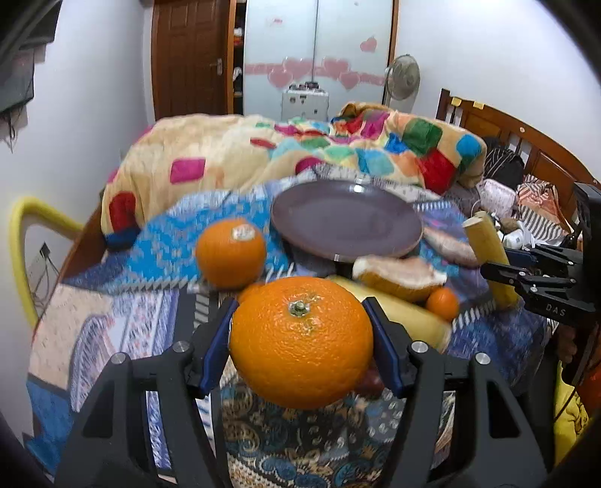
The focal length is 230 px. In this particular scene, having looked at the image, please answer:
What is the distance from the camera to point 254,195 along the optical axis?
0.47 m

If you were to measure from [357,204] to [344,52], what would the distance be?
2.09 metres

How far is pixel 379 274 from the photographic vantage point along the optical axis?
6.72 inches

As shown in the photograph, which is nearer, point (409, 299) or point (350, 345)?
point (350, 345)

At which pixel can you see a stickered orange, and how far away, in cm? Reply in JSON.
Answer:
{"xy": [230, 252], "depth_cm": 18.2}

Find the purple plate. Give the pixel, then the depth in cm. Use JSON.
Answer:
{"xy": [345, 222], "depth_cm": 29.0}

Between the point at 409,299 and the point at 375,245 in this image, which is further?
the point at 375,245

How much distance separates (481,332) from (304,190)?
0.30 metres

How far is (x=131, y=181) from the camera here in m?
0.48

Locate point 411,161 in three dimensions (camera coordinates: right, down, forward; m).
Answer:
(0.340, -0.249, 0.625)

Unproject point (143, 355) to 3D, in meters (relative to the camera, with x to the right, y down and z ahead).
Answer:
(-0.130, 0.094, 0.140)

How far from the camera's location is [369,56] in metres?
1.60

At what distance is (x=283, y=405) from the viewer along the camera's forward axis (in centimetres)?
7.2

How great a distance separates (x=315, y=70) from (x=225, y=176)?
1.81 m

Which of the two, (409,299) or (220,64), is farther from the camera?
(220,64)

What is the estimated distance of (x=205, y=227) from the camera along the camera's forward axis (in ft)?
0.91

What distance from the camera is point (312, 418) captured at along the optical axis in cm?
11.9

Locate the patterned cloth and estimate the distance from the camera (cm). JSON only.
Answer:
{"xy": [112, 330], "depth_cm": 15.1}

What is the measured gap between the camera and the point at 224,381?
0.14 meters

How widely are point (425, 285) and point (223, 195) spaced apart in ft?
1.32
